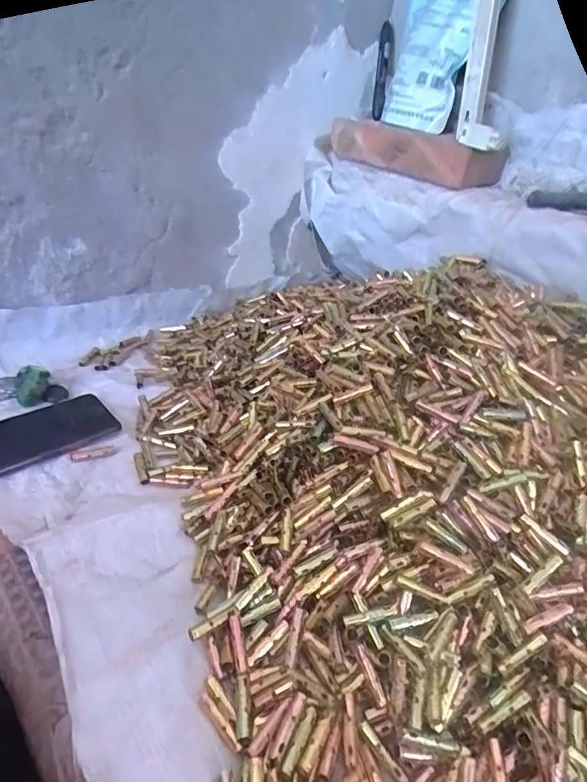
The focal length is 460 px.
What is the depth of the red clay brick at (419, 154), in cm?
69.9
